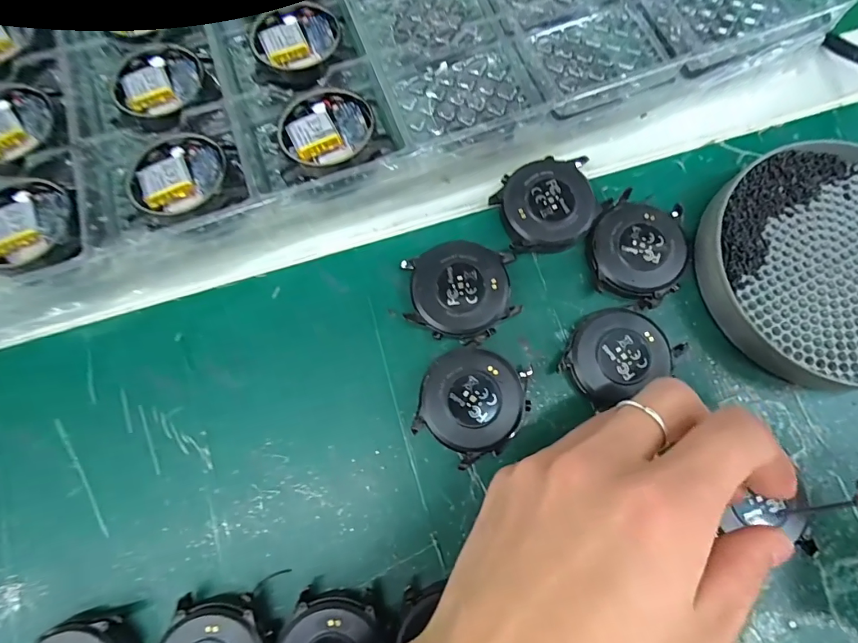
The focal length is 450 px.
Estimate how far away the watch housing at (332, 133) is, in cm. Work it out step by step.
Edges: (278, 128), (375, 128)
Physical size ≈ 4.6 cm
Apparent size = 375 − 278 = 97 px
Depth = focal length × physical size ÷ apparent size = 450 × 4.6 ÷ 97 = 21.3 cm
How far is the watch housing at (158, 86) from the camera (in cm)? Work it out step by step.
Edges: (114, 81), (203, 81)
Physical size ≈ 4.4 cm
Apparent size = 203 − 114 = 89 px
Depth = focal length × physical size ÷ apparent size = 450 × 4.4 ÷ 89 = 22.2 cm
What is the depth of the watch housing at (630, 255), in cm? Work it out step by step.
Edges: (629, 188), (629, 299)
Physical size ≈ 5.2 cm
Apparent size = 299 − 188 = 111 px
Depth = focal length × physical size ÷ apparent size = 450 × 5.2 ÷ 111 = 21.1 cm
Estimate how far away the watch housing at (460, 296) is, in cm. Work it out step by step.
Edges: (403, 313), (518, 313)
Physical size ≈ 5.3 cm
Apparent size = 518 − 403 = 115 px
Depth = focal length × physical size ÷ apparent size = 450 × 5.3 ÷ 115 = 20.7 cm
